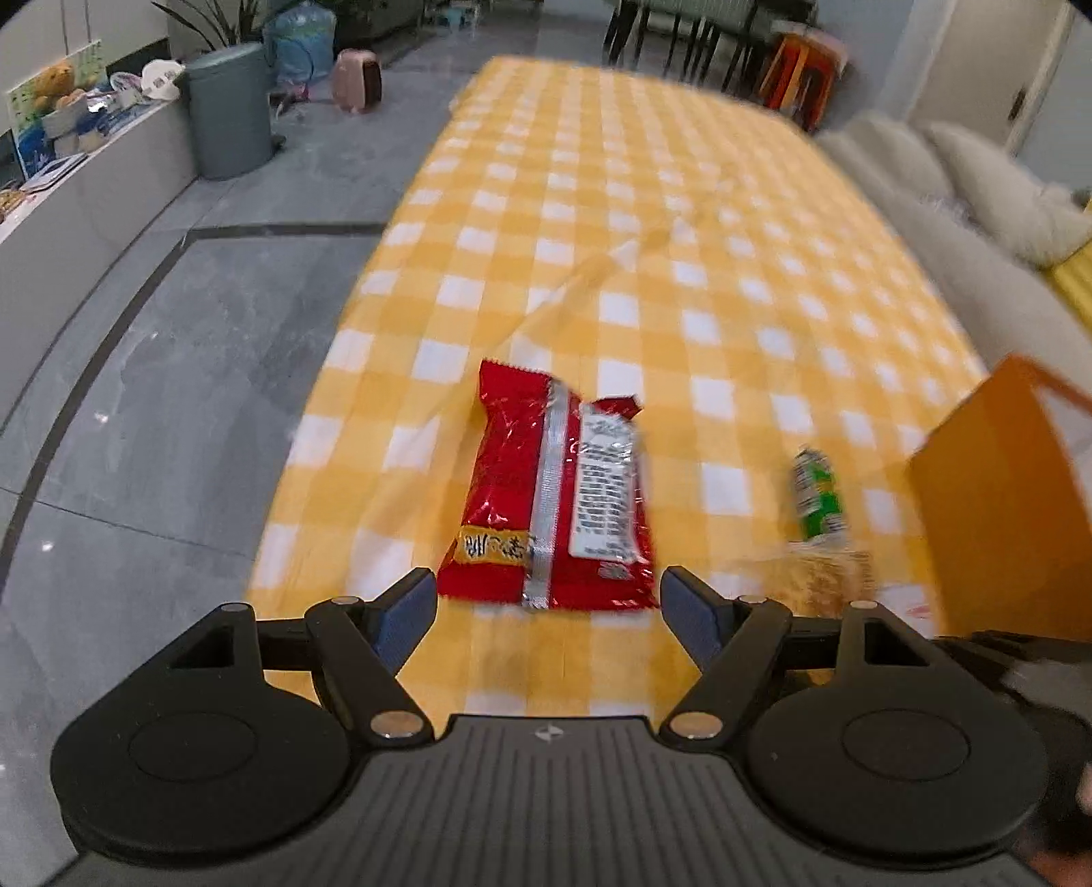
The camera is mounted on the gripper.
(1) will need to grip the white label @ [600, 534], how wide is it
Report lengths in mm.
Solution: 25
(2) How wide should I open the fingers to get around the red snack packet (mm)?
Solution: 76
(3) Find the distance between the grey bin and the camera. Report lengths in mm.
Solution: 901
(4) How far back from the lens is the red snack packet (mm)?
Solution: 204
